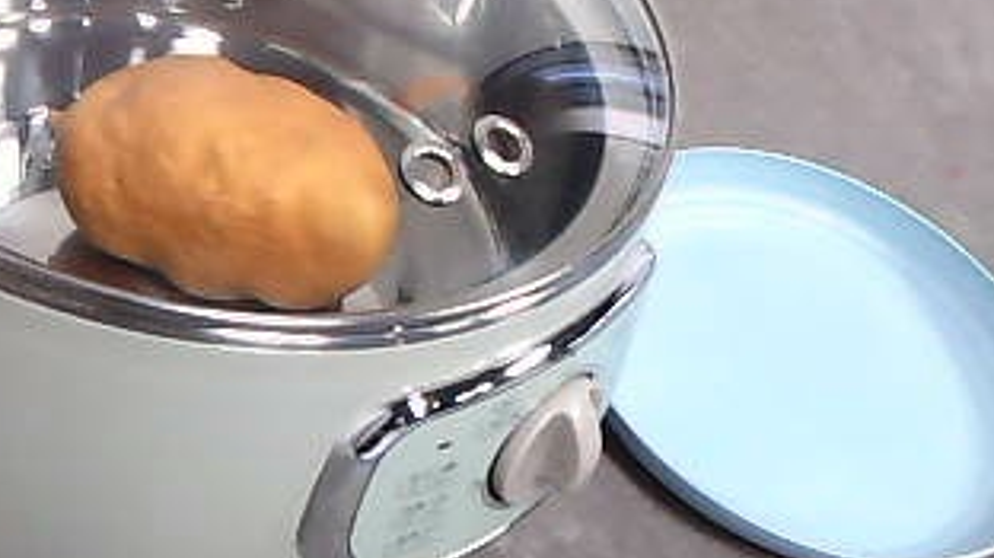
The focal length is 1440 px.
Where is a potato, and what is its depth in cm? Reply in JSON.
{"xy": [211, 173], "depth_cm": 37.1}
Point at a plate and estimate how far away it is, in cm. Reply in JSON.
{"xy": [839, 390], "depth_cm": 54.0}
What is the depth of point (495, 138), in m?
0.43
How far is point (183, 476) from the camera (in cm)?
32.0
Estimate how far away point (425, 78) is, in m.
0.45
